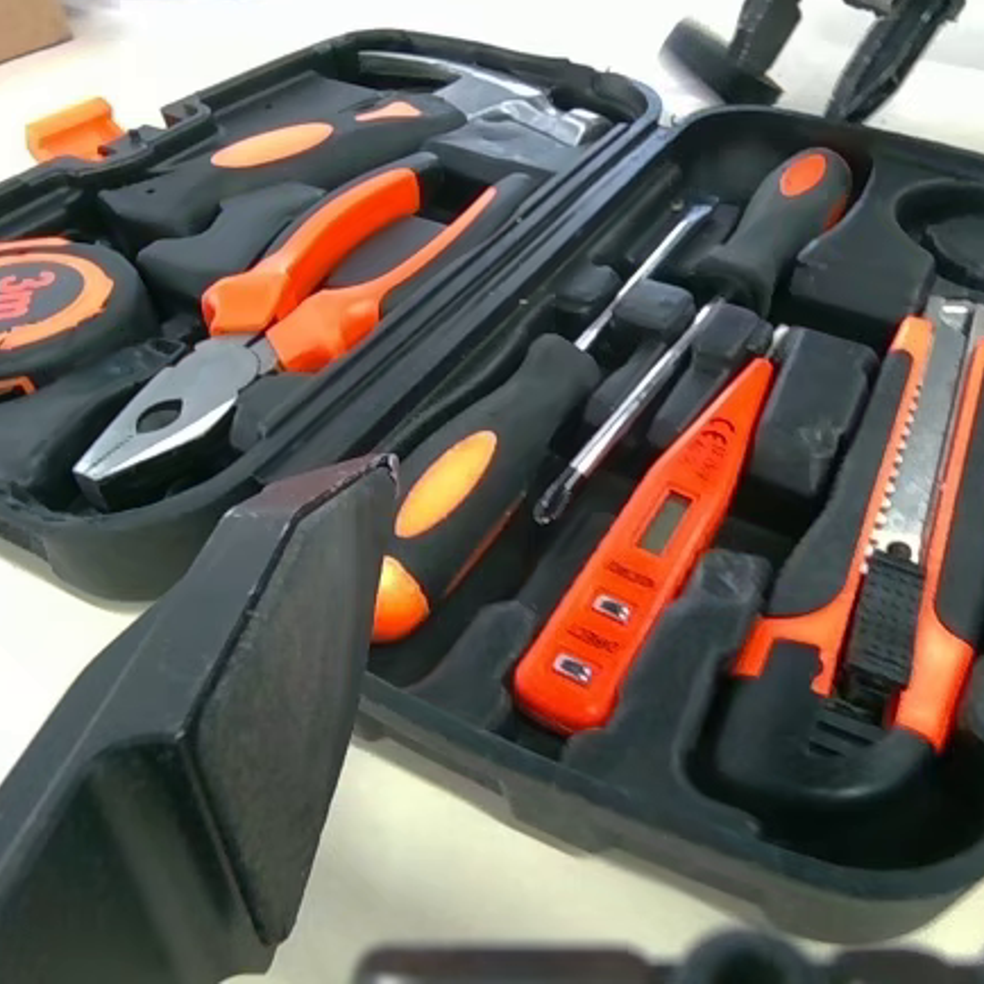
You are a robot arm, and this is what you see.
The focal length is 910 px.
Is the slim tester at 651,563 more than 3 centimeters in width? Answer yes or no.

no

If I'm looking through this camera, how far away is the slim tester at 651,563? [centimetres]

It's about 16.9 centimeters away.

